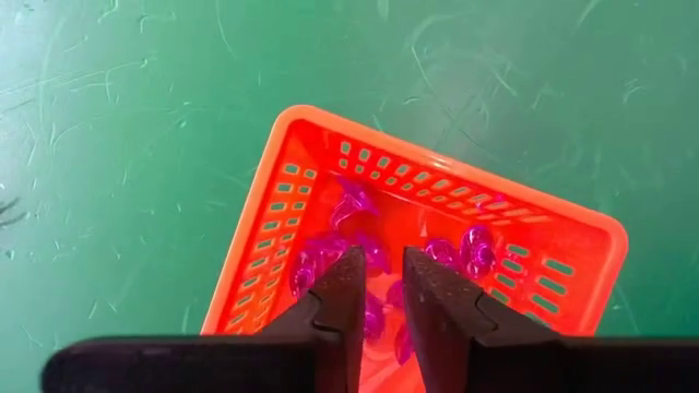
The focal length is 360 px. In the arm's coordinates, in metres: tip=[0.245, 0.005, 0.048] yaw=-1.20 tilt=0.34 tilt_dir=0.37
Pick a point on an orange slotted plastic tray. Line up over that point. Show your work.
Orange slotted plastic tray: at (286, 179)
Going straight down, the gripper lands at: (375, 240)
Gap right in the image ≈ -0.032 m
Gap up in the image ≈ 0.025 m
Image right, in the arm's axes = (cos(yaw), sin(yaw)) = (cos(-1.20), sin(-1.20)) = (0.362, -0.932)
Image up, in the arm's axes = (-sin(yaw), cos(yaw)) = (0.932, 0.362)
Move = gap right × image right + gap up × image up = -0.032 × (0.362, -0.932) + 0.025 × (0.932, 0.362) = (0.012, 0.039) m
New position = tip + move = (0.245, 0.005) + (0.012, 0.039) = (0.257, 0.044) m
Distance to move = √(0.012² + 0.039²) = 0.041 m
Lined up before moving (within 0.02 m)? 0.041 ≥ 0.02, so no
